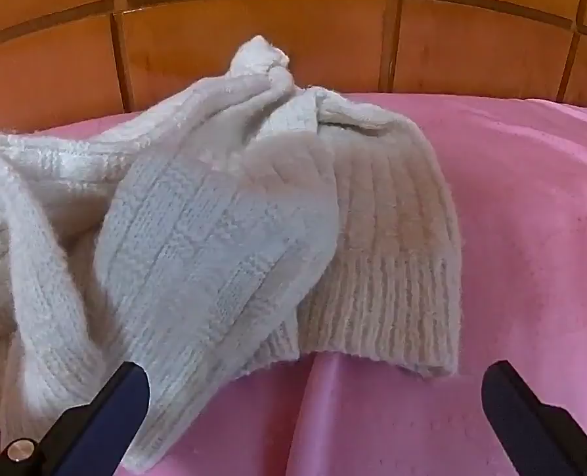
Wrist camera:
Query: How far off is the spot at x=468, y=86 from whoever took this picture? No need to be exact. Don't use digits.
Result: Sixty-one centimetres
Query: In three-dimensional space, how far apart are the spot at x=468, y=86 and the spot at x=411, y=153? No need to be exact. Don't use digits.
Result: Thirty-five centimetres
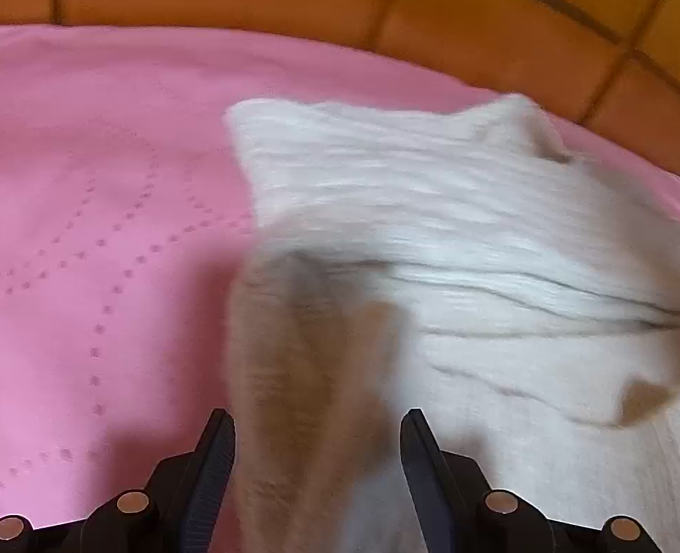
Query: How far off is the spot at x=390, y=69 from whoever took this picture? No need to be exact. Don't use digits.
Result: Forty-one centimetres
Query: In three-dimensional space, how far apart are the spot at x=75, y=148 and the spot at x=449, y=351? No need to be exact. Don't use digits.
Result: Twenty-three centimetres
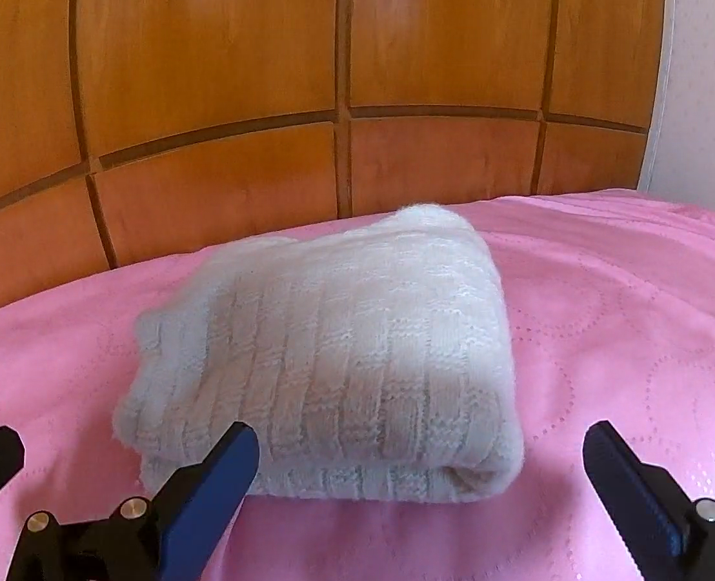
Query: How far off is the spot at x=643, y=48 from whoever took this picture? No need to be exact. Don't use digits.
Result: Fifty-four centimetres
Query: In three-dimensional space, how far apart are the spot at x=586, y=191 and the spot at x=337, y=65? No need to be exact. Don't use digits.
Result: Fifty-four centimetres
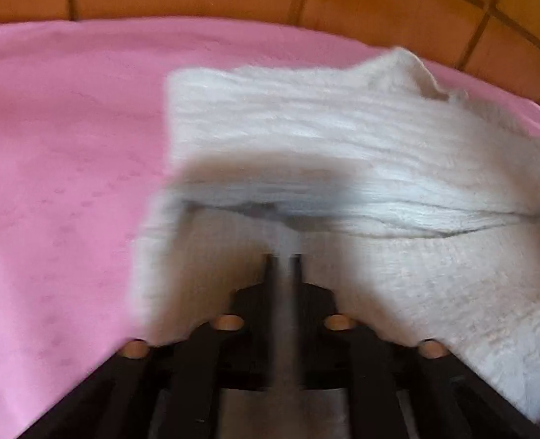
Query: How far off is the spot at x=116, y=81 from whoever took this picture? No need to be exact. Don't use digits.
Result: Twenty-three centimetres
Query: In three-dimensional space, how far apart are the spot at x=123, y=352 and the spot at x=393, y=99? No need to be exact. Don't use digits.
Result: Twenty-three centimetres
